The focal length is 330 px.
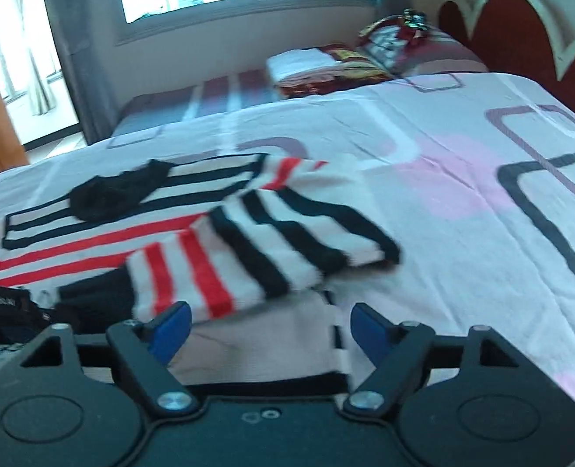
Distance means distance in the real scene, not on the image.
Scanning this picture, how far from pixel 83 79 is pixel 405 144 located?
1.924 m

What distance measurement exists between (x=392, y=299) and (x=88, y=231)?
334mm

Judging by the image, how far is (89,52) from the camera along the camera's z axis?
4.727ft

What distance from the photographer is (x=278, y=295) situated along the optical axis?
0.228m

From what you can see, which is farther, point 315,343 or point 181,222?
point 181,222

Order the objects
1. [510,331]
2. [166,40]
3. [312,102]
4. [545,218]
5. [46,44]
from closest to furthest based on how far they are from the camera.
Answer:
[510,331]
[545,218]
[312,102]
[166,40]
[46,44]

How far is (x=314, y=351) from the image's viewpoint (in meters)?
0.208

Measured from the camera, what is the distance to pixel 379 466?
4.1cm

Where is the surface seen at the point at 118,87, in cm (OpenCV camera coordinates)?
(-105.7, -91.9, 168.8)

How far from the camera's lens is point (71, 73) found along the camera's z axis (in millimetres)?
1469

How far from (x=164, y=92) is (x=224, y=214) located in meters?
1.797

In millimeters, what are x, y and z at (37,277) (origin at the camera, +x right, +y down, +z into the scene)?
(-278, 49, 281)

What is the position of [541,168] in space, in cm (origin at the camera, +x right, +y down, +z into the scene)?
(35.5, -8.9, 34.3)

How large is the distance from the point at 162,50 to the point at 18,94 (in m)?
2.729

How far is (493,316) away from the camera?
0.696 feet

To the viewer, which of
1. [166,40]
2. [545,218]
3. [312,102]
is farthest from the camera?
[166,40]

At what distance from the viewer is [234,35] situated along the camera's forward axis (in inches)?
65.63

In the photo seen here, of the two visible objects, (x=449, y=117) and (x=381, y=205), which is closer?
(x=381, y=205)

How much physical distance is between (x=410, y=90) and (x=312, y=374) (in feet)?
1.781

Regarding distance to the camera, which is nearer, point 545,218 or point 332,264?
point 332,264

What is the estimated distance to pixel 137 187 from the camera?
386 millimetres

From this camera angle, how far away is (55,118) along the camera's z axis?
9.439 ft

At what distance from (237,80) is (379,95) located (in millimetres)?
1415
